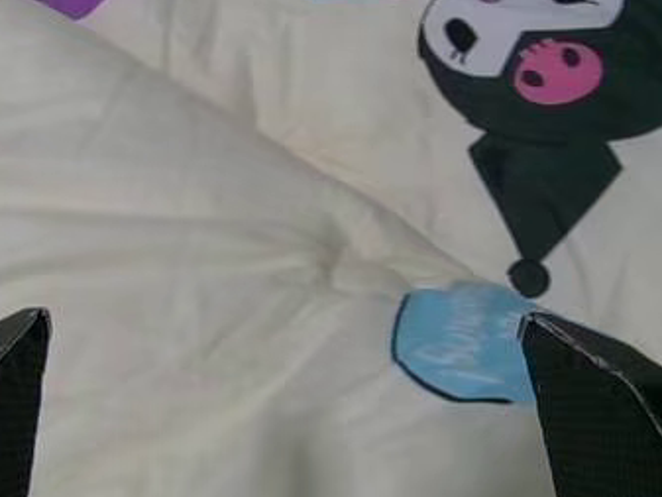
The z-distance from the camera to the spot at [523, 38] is 42.6 centimetres.
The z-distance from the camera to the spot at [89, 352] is 28.0 centimetres.
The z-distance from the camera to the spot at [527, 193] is 38.3 centimetres.
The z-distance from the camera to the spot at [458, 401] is 25.2 centimetres.
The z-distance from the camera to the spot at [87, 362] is 27.8 centimetres.
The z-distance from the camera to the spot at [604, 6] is 43.1 centimetres.
